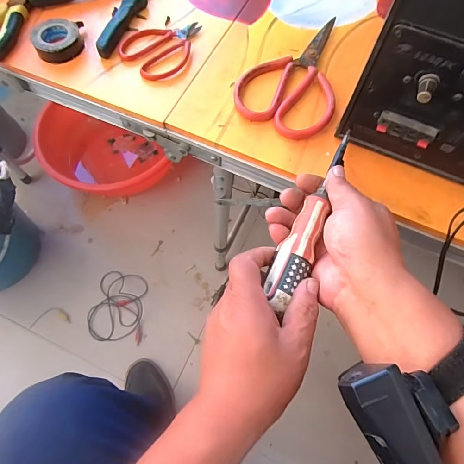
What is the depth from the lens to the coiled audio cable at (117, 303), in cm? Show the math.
Edge pixels: (117, 270), (117, 341)
True size across the line of sight ~ 16.6 cm
Size in the image = 341 - 270 = 71 px
Focal length ~ 350 px
Depth = focal length * true size / size in the image = 350 * 16.6 / 71 = 81.8 cm
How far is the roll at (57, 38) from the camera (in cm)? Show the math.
Edge pixels: (30, 40), (84, 40)
True size across the line of sight ~ 6.3 cm
Size in the image = 84 - 30 = 54 px
Depth = focal length * true size / size in the image = 350 * 6.3 / 54 = 40.8 cm
